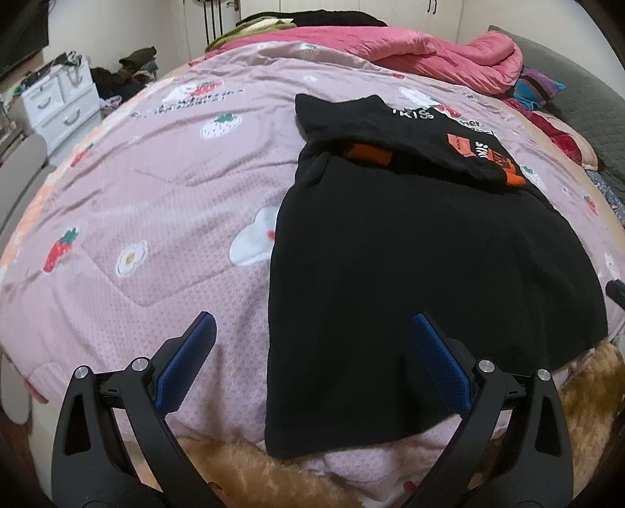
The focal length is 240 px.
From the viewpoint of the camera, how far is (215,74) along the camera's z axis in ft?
1.59

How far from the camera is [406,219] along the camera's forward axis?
0.18 metres

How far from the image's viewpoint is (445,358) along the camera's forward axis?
2.86 inches

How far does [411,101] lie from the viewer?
43.5 centimetres

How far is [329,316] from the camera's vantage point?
13.3 cm

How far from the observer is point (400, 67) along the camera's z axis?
731mm

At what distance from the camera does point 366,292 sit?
143 mm

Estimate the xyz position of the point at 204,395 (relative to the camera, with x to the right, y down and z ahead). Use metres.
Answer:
(-0.062, 0.084, 0.109)

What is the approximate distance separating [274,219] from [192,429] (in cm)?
16.1

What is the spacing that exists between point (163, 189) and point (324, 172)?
0.17 meters

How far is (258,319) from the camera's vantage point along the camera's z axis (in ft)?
0.46

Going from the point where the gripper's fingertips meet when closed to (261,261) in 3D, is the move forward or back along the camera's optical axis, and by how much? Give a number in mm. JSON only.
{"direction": "forward", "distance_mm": 33}

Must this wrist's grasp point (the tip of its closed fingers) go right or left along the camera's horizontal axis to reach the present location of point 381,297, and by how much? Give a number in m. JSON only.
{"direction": "right", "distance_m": 0.043}

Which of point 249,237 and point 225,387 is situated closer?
point 225,387

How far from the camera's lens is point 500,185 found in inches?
9.71

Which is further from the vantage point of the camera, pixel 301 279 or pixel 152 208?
pixel 152 208

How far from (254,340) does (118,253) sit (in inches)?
5.92

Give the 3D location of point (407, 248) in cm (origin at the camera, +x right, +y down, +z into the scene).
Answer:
(6.8, 0.0, 16.5)

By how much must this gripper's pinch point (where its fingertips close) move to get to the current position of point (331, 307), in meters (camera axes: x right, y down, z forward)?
(0.011, -0.001, 0.005)

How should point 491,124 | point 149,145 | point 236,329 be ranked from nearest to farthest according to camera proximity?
1. point 236,329
2. point 149,145
3. point 491,124

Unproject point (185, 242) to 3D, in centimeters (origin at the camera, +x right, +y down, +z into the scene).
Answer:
(-10.0, -0.5, 17.2)

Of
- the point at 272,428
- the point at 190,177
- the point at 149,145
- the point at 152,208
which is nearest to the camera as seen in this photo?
the point at 272,428

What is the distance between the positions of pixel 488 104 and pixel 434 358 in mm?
923

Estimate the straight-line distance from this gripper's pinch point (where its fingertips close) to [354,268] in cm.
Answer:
4.0

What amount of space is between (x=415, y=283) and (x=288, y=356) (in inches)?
3.68

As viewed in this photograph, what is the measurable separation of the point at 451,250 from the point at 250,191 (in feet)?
0.59
